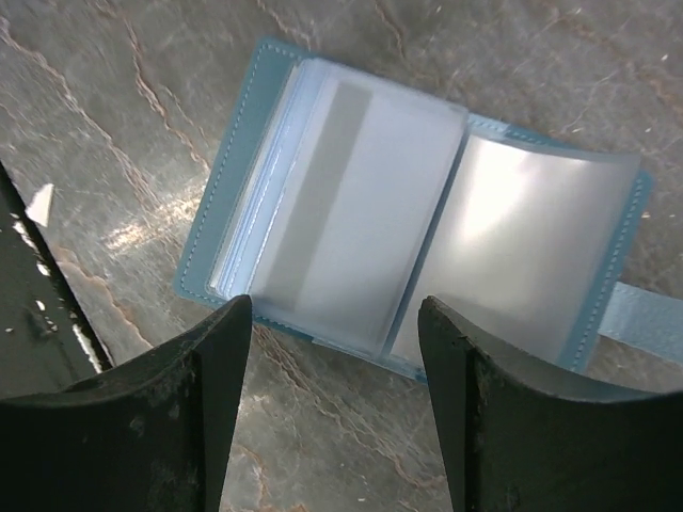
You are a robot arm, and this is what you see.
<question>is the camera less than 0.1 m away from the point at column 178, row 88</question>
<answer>No.</answer>
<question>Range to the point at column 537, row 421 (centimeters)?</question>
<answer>The point at column 537, row 421 sits about 6.3 cm away.</answer>
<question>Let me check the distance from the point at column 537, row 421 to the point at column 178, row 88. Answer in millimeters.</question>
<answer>About 164 mm.</answer>
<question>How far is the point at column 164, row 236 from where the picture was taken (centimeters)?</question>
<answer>That's 16.4 cm.</answer>
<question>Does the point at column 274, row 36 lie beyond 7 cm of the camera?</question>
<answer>Yes.</answer>
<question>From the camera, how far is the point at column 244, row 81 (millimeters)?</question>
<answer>The depth is 161 mm.</answer>
